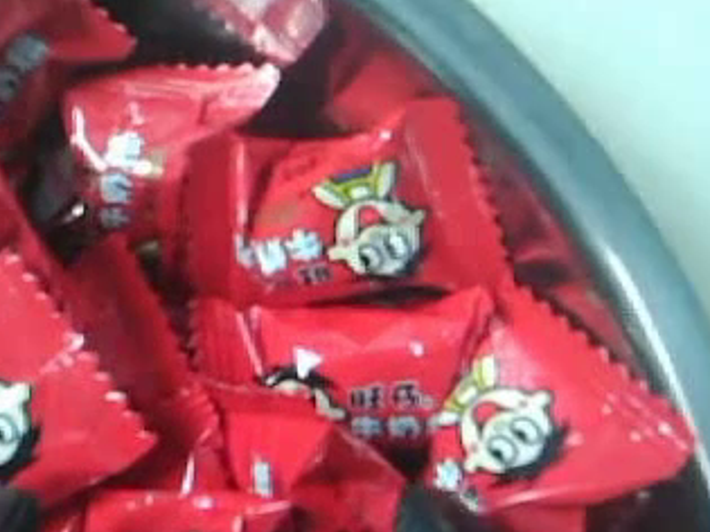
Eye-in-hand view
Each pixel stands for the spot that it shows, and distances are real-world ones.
| Euclidean distance the spot at (562,102) to the spot at (483,289) | 2.7 centimetres. |
| the spot at (663,352)–the spot at (460,296) distance | 2.7 centimetres. |
| real distance the spot at (661,183) to the spot at (528,152) | 4.7 centimetres. |
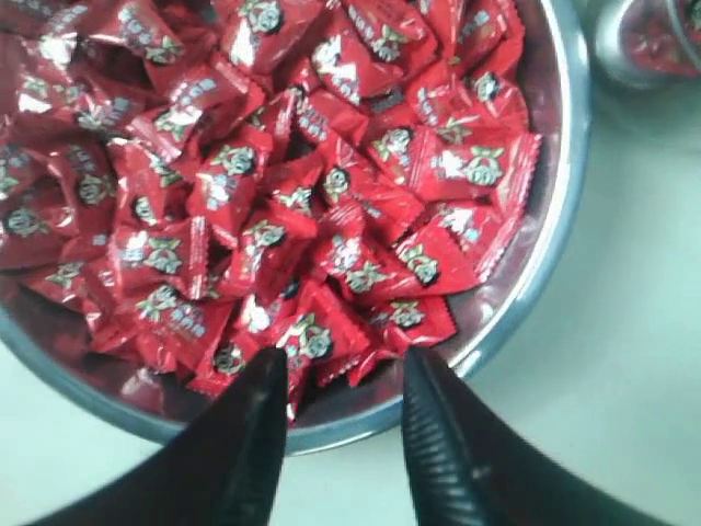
| Euclidean distance the spot at (220,148) to the spot at (223,45) | 3.8 centimetres. |
| the spot at (527,478)–the spot at (480,227) distance | 13.2 centimetres. |
| real distance the spot at (554,329) to the spot at (230,482) | 17.5 centimetres. |
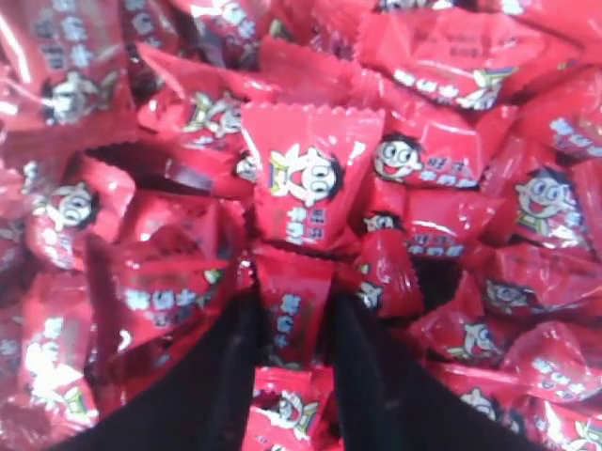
| Euclidean distance the spot at (44,24) to the spot at (297,225) | 6.3 centimetres. |
| the spot at (383,56)–the spot at (23,242) distance | 9.9 centimetres. |
| real distance the spot at (133,368) to the spot at (268,255) | 4.3 centimetres. |
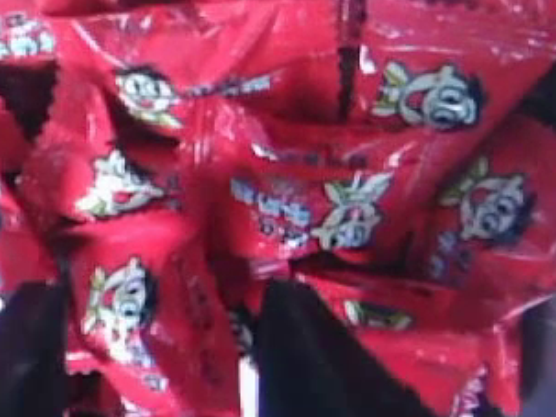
| Euclidean distance the spot at (503,15) to the spot at (112,226) | 6.8 centimetres. |
| the spot at (206,45)–the spot at (276,39) distance | 1.1 centimetres. |
| real distance the spot at (195,30) to the spot at (322,39) | 2.0 centimetres. |
